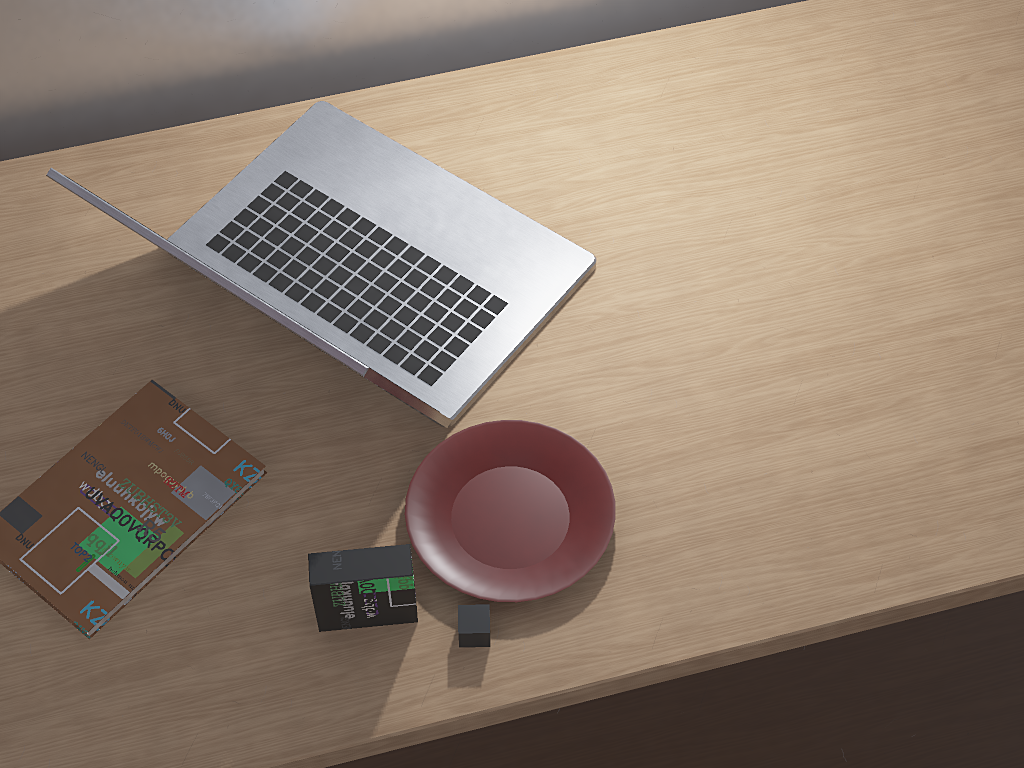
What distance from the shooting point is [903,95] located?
5.748 ft

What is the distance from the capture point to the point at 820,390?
1.556 meters

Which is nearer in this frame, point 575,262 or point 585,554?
point 585,554

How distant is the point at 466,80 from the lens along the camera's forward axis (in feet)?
5.797

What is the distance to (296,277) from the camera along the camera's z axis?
1.613m

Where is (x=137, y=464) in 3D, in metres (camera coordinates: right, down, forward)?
(-0.315, 0.068, 1.504)

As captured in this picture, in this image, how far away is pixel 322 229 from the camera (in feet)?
5.399

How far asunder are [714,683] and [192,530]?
1046 mm

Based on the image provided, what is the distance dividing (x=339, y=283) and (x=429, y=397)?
0.149m

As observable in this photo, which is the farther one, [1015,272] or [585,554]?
[1015,272]

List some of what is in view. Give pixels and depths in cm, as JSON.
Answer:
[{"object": "box", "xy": [363, 587], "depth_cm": 137.3}, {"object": "plate", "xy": [510, 511], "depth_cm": 148.4}]

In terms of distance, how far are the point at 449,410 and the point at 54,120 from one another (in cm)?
52.2

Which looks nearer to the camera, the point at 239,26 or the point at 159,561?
the point at 159,561

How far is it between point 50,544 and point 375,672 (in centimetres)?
29.2

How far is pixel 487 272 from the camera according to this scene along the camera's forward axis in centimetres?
161.6

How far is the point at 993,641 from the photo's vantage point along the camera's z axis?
236.1 cm

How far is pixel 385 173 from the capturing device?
1683mm

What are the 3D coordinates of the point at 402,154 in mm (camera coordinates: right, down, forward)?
(-104, -218, 1697)
